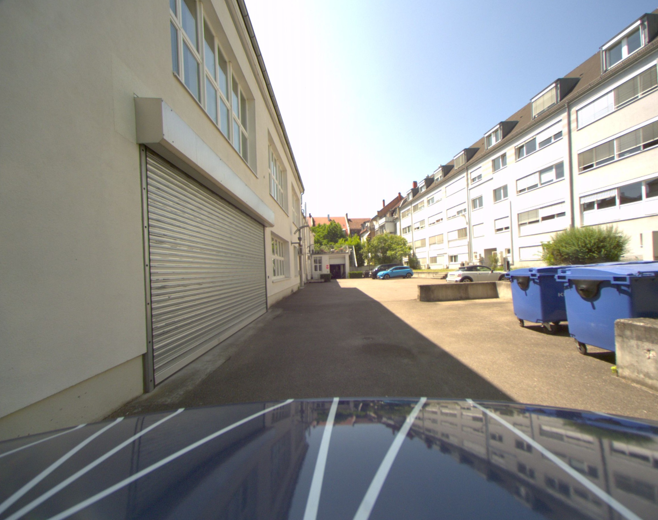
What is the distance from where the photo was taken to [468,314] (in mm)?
7902

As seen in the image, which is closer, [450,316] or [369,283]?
[450,316]

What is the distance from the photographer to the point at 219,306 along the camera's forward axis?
229 inches

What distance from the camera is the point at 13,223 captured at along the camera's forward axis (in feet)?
6.94

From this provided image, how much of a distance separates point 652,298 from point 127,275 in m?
6.25

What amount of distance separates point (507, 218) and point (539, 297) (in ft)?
78.5

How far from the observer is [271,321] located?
8660mm

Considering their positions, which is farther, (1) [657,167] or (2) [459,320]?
(1) [657,167]

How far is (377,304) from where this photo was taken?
34.5 ft

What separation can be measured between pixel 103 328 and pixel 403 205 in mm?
51851

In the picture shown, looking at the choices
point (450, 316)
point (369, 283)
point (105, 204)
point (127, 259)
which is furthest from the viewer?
point (369, 283)

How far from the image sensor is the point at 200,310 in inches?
191

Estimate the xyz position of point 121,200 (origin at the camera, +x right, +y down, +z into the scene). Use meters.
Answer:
(-2.46, -0.71, 3.19)

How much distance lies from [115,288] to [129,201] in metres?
1.08

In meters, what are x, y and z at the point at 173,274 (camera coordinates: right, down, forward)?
(-2.43, 0.23, 4.14)

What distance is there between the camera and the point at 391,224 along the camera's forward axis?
175ft

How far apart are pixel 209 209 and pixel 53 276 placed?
332 centimetres

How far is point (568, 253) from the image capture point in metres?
13.8

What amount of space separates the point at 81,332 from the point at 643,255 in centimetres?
1647

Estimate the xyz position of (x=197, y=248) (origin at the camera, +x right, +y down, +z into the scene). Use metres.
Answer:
(-2.41, -0.21, 4.88)

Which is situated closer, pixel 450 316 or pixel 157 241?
pixel 157 241

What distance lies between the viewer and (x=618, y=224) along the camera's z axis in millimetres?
15545

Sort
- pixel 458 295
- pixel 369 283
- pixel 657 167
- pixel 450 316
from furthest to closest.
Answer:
pixel 369 283, pixel 657 167, pixel 458 295, pixel 450 316
